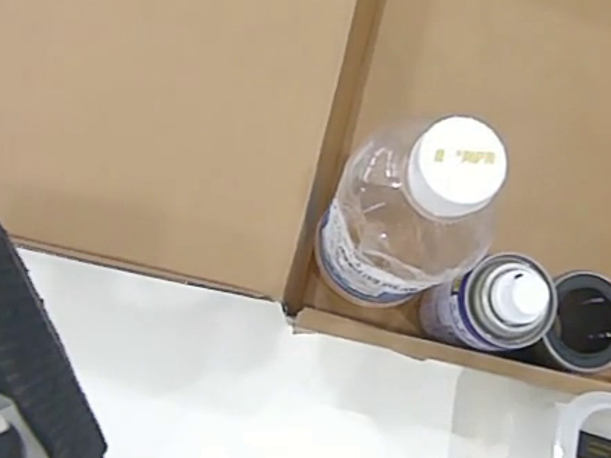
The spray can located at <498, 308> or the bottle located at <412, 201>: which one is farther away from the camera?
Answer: The spray can.
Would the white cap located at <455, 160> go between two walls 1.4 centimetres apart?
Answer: No.
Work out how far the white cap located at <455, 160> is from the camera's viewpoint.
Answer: About 21.3 centimetres.
